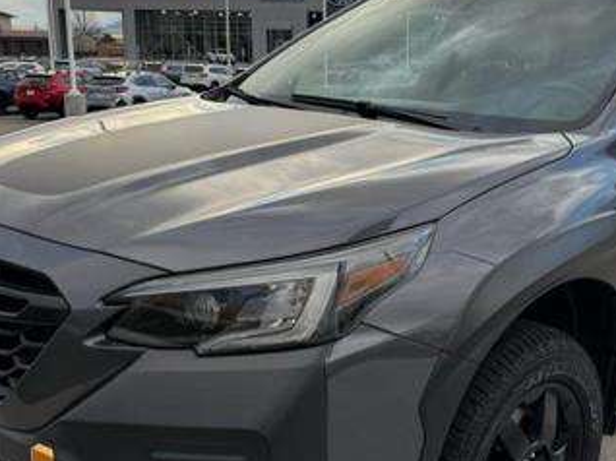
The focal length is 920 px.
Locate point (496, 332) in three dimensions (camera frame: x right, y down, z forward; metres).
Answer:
(0.43, 0.23, 2.05)

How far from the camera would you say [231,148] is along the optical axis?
2468 millimetres

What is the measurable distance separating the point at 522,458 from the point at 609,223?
2.16ft

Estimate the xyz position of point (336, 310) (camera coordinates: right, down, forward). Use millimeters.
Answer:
(56, 160, 1812)

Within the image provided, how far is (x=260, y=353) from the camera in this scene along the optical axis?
1.78 metres

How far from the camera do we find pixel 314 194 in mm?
2032

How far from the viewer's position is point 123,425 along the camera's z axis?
1.77 m

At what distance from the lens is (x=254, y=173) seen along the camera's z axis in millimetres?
2221

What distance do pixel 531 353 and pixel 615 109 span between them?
83 centimetres

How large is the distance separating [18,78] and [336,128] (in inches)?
1131

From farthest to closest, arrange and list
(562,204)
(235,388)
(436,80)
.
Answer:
1. (436,80)
2. (562,204)
3. (235,388)

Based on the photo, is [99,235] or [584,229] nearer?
[99,235]

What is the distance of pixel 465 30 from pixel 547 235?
118cm

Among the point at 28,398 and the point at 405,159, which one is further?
the point at 405,159

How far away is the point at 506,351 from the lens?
2166mm

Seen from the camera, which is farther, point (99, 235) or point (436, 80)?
point (436, 80)

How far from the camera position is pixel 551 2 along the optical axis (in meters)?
3.09

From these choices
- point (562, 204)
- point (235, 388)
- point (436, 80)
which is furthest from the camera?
point (436, 80)

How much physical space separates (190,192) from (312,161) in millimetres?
352

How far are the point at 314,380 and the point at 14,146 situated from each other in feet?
4.52

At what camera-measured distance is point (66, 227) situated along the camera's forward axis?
1.99 m

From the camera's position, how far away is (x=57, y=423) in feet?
6.02

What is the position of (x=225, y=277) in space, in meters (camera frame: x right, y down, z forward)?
(-0.16, 0.09, 1.81)
